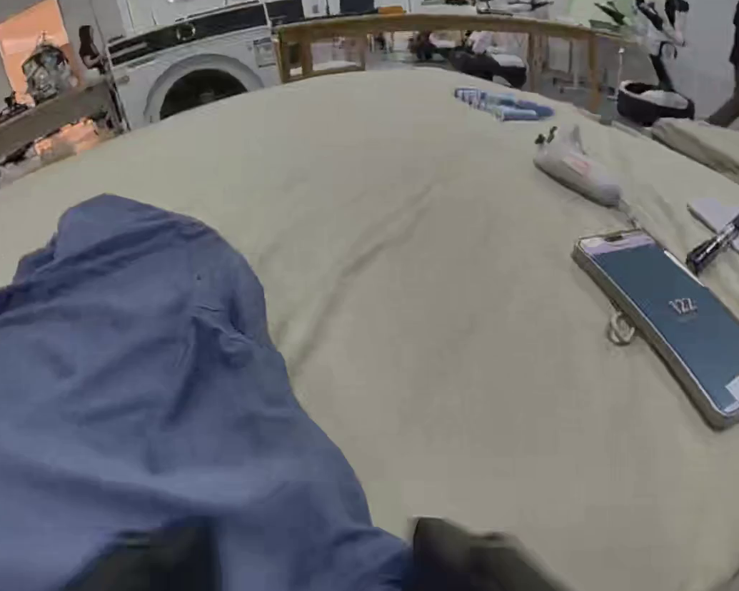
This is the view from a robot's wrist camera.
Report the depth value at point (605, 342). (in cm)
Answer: It's 20.0 cm away.
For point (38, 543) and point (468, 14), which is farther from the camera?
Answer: Point (468, 14) is deeper.
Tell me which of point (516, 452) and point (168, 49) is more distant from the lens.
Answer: It would be point (168, 49).
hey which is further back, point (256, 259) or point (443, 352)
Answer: The farther one is point (256, 259).
